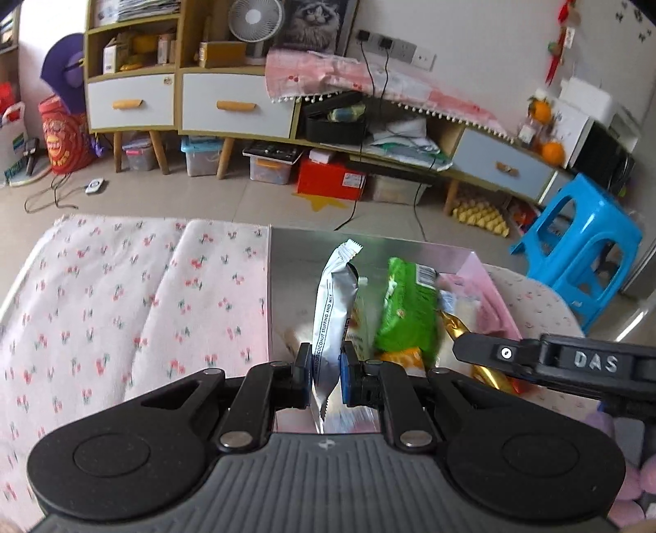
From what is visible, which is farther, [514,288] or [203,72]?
[203,72]

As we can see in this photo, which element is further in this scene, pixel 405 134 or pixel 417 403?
pixel 405 134

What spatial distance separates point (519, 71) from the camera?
2.884 ft

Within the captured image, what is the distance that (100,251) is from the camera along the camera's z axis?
284mm

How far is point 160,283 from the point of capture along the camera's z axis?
10.84 inches

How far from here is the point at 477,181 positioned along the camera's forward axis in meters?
1.010

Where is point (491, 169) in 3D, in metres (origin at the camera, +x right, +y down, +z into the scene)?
(0.617, -0.407, 0.965)

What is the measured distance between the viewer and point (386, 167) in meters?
0.981

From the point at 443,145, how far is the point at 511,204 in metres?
0.640

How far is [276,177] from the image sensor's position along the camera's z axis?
3.401 feet

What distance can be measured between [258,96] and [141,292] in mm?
773

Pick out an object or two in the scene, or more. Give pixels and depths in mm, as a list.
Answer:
- silver snack wrapper (332, 311): 123 mm
- pink box (498, 299): 306 mm
- cherry-print tablecloth (122, 311): 243 mm

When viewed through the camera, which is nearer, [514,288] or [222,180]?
[514,288]

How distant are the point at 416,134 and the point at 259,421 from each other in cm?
106.8

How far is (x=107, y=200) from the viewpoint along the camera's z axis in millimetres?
837

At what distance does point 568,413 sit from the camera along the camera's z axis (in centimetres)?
26.0

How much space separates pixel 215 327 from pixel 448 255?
27.9 centimetres

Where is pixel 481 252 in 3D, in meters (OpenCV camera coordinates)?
(0.589, -0.101, 1.046)
